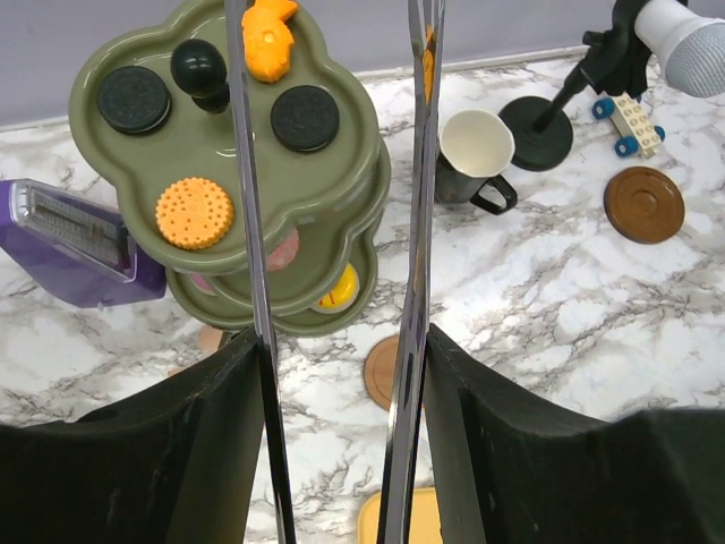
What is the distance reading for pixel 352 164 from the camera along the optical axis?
11.74 inches

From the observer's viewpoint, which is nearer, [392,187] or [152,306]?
[152,306]

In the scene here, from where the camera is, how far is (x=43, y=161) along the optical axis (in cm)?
54.9

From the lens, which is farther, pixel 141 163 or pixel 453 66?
pixel 453 66

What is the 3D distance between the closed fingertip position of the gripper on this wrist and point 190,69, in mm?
172

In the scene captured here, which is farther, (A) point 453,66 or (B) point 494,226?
(A) point 453,66

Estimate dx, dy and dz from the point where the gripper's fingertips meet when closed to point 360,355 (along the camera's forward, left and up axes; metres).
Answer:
(0.377, -0.001, -0.073)

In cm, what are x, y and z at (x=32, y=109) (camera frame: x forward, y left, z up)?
(54.5, 41.4, 20.9)

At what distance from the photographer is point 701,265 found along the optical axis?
59.1 cm

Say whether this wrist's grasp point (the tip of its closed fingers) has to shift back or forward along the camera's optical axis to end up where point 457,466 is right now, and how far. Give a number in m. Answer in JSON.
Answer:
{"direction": "back", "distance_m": 0.063}

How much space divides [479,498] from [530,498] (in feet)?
0.050

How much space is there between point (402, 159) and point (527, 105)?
191 mm

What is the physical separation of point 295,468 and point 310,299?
21.9 centimetres

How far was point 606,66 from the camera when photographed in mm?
417

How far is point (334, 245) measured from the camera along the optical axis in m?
0.405

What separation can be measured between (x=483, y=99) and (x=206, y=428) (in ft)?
2.103

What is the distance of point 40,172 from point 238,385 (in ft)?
1.971

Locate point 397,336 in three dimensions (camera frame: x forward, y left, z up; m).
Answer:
(0.526, -0.037, -0.069)

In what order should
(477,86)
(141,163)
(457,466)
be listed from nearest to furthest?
1. (457,466)
2. (141,163)
3. (477,86)

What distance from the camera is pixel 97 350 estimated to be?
50.3 centimetres

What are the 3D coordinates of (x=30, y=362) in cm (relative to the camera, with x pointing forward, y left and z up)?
(49.4, 37.8, -9.5)

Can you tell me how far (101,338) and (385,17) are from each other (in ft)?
1.653

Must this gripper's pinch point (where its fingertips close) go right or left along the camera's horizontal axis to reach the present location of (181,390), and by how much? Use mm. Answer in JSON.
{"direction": "left", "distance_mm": 30}

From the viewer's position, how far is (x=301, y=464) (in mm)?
493

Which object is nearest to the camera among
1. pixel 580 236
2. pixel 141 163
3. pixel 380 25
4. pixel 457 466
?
pixel 457 466

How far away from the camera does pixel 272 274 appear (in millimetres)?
401

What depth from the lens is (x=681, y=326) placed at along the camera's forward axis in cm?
56.9
